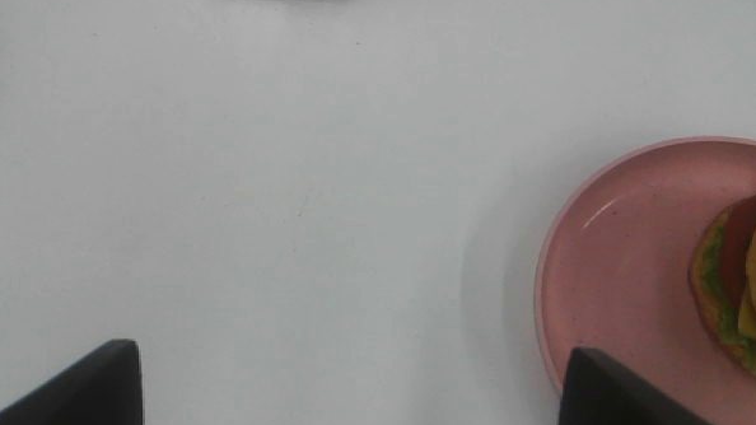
the pink plate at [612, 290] left/right of gripper:
right
the pink plate depth (from camera):
34.8 cm
the burger lateral position vs fingertips:
18.8 cm right
